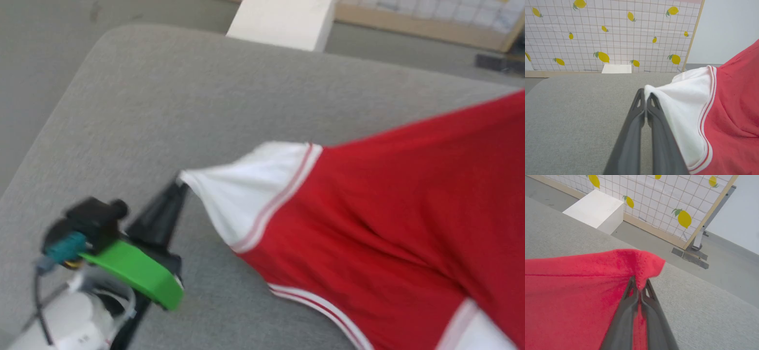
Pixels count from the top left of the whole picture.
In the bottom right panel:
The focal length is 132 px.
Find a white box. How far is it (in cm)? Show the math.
Location: (597, 210)
Opposite edges: (578, 200), (622, 221)
Span in pixels = √((622 - 578)² + (221 - 200)²) = 49 px
True span ≈ 29.3 cm
Depth = focal length · true span / span in pixels = 132 · 29.3 / 49 = 78.9 cm
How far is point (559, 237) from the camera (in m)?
0.344
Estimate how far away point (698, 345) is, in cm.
26.1
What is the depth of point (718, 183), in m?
0.532
